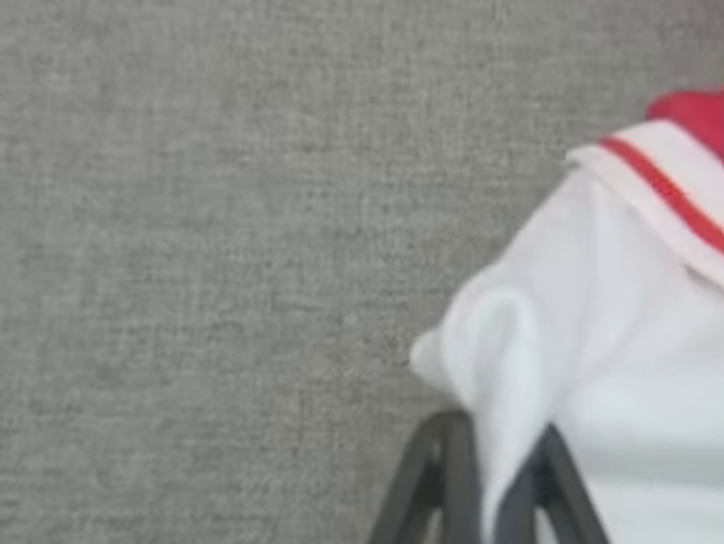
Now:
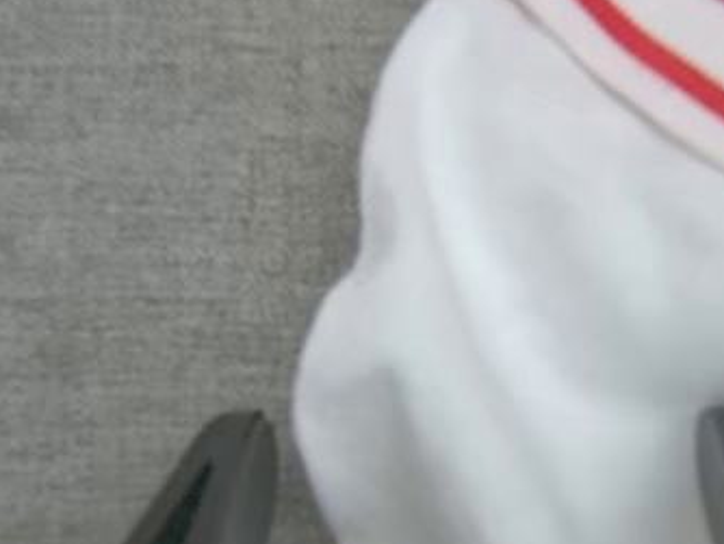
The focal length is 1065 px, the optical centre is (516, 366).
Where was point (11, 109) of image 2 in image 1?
[111, 363]
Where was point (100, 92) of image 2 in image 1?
[181, 347]
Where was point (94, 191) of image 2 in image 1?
[174, 429]
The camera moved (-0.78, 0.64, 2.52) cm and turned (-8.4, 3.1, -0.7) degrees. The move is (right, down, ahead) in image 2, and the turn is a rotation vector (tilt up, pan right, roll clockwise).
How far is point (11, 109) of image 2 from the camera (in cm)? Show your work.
Match in image 1: (111, 363)
Lens distortion: small
With the camera's turn undone = (111, 363) rotated by (8.4, -3.1, 0.7) degrees = (39, 198)
Disparity in y = 198 - 109 = 89 px
Pixels from centre = 198 - 366 = -168 px
Depth = (focal length × move down - pixels from centre × move ahead) / disparity = (1065 × 0.64 - (-168) × 2.52) / 89 = (681.6 - (-423.36)) / 89 = 1104.96 / 89 = 12.4 cm
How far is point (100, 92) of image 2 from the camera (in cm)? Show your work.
Match in image 1: (181, 347)
Lens distortion: small
With the camera's turn undone = (181, 347) rotated by (8.4, -3.1, 0.7) degrees = (112, 183)
Disparity in y = 183 - 92 = 91 px
Pixels from centre = 183 - 366 = -183 px
Depth = (focal length × move down - pixels from centre × move ahead) / disparity = (1065 × 0.64 - (-183) × 2.52) / 91 = (681.6 - (-461.16)) / 91 = 1142.76 / 91 = 12.6 cm
